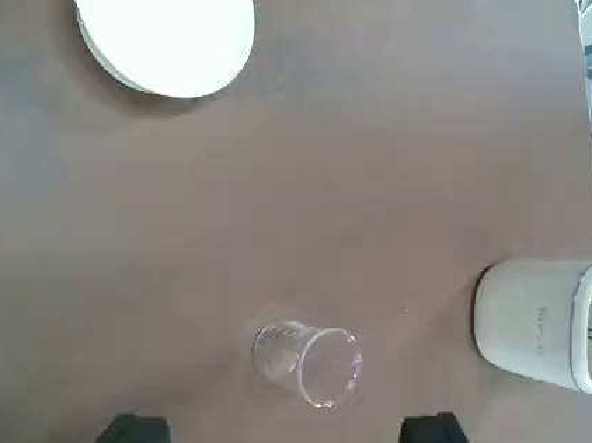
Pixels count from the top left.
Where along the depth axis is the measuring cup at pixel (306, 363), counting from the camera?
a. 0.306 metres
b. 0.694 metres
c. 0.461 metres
c
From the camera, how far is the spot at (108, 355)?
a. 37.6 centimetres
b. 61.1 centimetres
a
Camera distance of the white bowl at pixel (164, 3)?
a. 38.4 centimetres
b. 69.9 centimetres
a
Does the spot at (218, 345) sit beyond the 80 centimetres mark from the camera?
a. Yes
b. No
b
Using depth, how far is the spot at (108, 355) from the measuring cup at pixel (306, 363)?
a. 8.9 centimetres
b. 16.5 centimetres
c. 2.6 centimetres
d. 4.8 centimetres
b
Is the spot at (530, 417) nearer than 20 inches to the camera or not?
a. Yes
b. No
b
